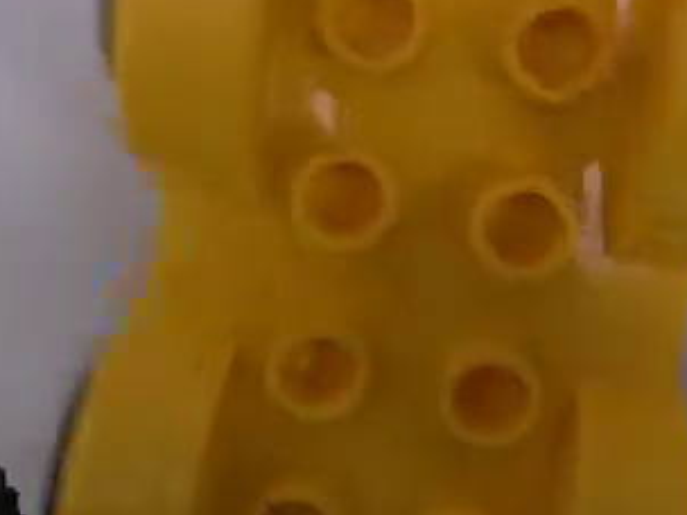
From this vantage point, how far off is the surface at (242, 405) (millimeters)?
87
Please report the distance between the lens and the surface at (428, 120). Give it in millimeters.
80
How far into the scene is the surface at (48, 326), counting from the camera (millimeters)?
110
